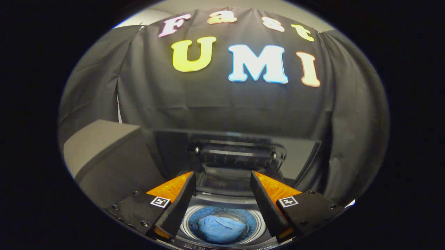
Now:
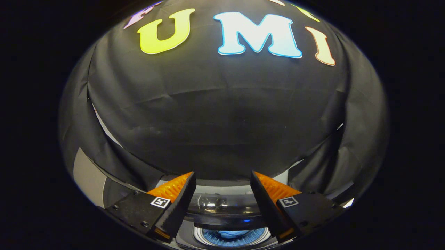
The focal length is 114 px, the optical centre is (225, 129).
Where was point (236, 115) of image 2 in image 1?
[236, 128]
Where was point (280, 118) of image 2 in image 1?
[271, 132]
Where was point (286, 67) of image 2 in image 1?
[276, 92]
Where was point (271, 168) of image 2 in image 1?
hidden
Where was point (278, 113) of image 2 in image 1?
[269, 128]
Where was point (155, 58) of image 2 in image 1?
[183, 74]
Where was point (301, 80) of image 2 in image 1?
[288, 101]
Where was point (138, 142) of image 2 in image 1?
[147, 142]
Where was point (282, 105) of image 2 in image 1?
[273, 121]
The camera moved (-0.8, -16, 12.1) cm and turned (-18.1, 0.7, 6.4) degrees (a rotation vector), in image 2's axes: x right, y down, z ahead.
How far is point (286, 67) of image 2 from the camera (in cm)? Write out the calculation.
Match in image 1: (276, 92)
Lens distortion: too large to triangulate
Depth by eye ≈ 37.6 cm
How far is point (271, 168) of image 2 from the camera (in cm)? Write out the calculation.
Match in image 1: hidden, so can't triangulate
Depth by eye ≈ 90.6 cm
